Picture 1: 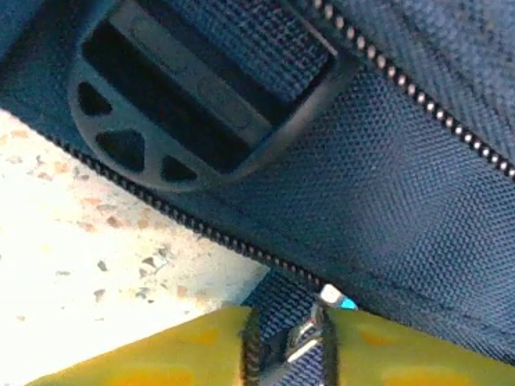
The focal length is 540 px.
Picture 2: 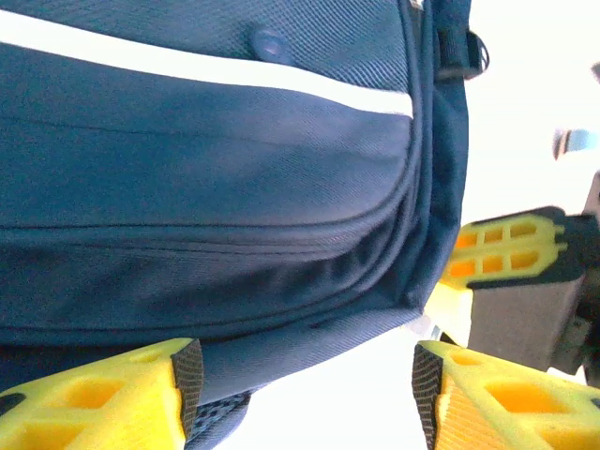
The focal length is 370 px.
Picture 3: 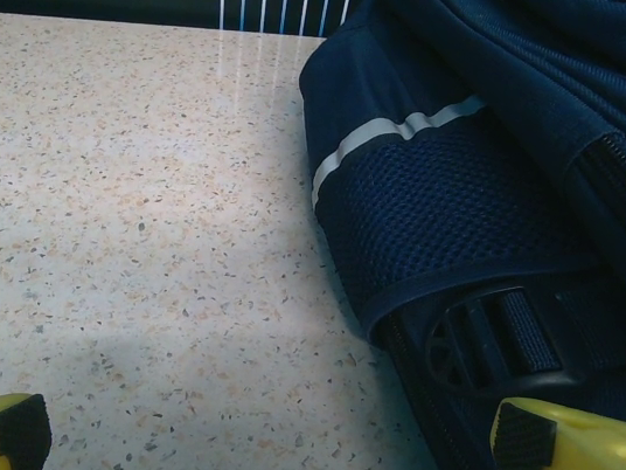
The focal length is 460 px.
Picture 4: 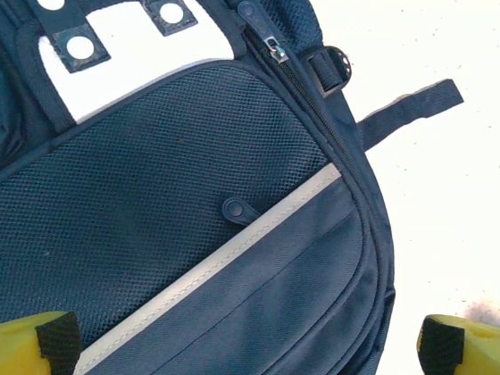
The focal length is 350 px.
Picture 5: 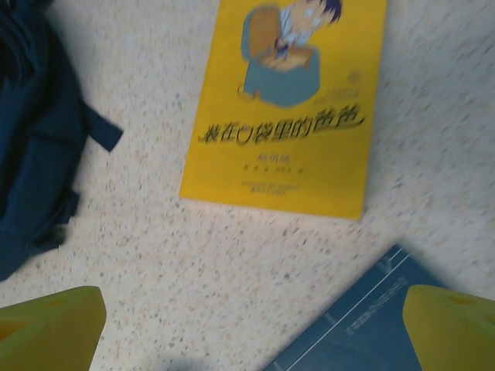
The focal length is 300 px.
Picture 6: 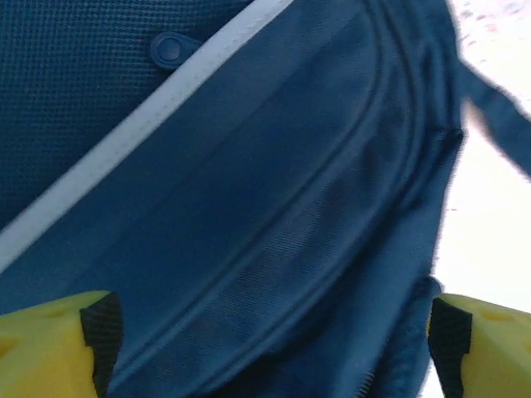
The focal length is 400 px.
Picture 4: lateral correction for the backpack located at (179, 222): left
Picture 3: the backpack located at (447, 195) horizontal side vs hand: right
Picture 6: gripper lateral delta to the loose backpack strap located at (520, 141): 125 mm to the right
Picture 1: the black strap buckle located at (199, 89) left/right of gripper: left
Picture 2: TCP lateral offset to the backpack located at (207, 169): 32 mm to the left
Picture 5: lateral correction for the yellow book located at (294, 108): 32 mm to the right
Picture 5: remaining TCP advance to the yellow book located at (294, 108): 164 mm
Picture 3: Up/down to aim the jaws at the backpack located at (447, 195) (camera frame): up
